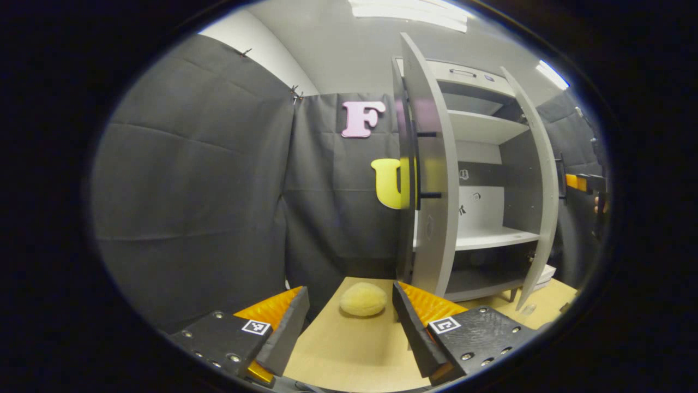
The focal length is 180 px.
pixel column 260, row 87 depth value: 764 millimetres
depth to pixel column 355, row 114: 1046 millimetres
straight-line distance pixel column 322, row 321 to pixel column 451, row 208: 618 millimetres
